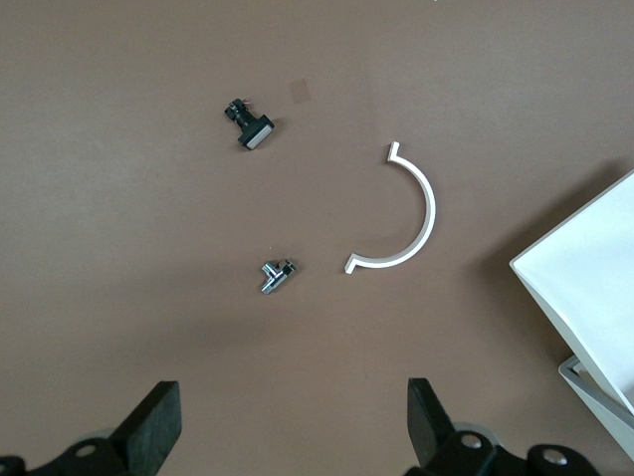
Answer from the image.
Q1. How far apart, point to point, are the spot at pixel x=533, y=143 and the spot at pixel x=54, y=147, in centimetres?
A1. 67.9 centimeters.

Q2. What depth would a depth sensor at the camera report for the spot at pixel x=227, y=299, in centimetres?
A2. 58.0 centimeters.

Q3. What's the as-the-crow-flies distance from the spot at pixel x=227, y=299 to the spot at pixel x=501, y=300, in centimetres?
A3. 41.0 centimeters.

Q4. How far from the camera would you say the spot at pixel x=307, y=74 is, in centimetres?
A4. 52.7 centimeters.

Q5. Say how far the spot at pixel x=409, y=166 is from the spot at pixel x=397, y=55. Measure in centimetres.
A5. 15.1 centimeters.

